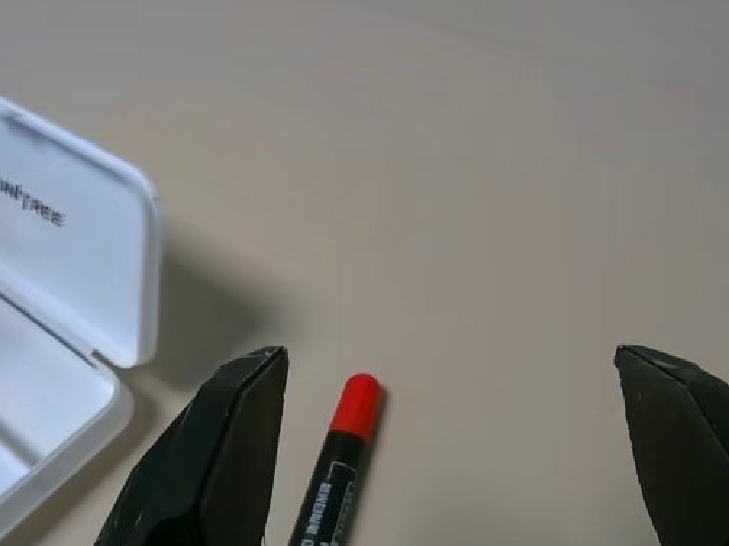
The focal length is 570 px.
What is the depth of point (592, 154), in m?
0.360
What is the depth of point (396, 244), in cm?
31.6
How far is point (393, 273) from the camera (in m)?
0.304
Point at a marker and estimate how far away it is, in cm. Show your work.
Position in the image: (321, 523)
Edge pixels: (296, 523), (347, 540)
Size in the image = √((347 - 296)² + (540 - 523)²) = 54 px
Real size ≈ 2.2 cm
Depth = focal length · real size / size in the image = 570 · 2.2 / 54 = 23.2 cm
